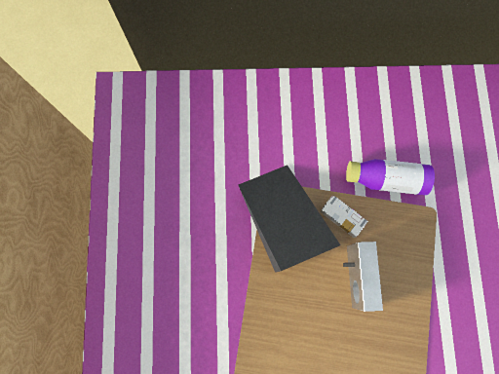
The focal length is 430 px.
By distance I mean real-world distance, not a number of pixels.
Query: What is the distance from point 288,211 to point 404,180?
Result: 0.17 metres
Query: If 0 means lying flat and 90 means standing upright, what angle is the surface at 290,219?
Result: 34 degrees
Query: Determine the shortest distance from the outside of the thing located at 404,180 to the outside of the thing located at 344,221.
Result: 0.03 metres
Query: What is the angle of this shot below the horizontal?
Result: 78 degrees
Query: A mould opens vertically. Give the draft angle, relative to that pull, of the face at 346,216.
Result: 90 degrees
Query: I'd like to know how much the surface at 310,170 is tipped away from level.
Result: 0 degrees
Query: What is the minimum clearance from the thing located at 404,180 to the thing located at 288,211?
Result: 0.07 metres
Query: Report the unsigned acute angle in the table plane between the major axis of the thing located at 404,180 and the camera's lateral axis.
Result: 6 degrees
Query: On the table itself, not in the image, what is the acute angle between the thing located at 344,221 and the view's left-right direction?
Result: 38 degrees
